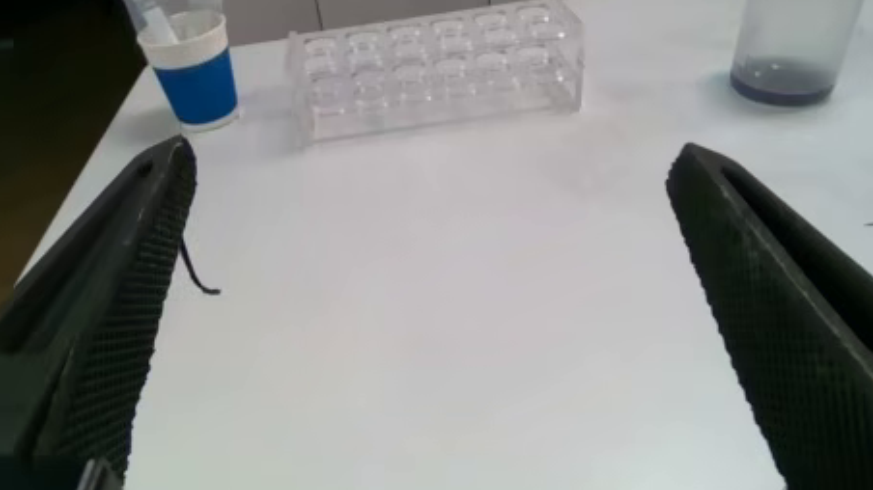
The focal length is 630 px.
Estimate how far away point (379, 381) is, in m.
0.332
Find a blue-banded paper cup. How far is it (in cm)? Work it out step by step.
Location: (188, 62)
Endpoints: (174, 15), (227, 120)
Span in the image = sqrt((227 - 174)^2 + (120 - 15)^2) = 118 px
Real span: about 10.3 cm
Distance = focal length * real span / span in the image = 630 * 10.3 / 118 = 55.0 cm
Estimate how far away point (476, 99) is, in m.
0.522
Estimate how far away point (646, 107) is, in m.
0.511
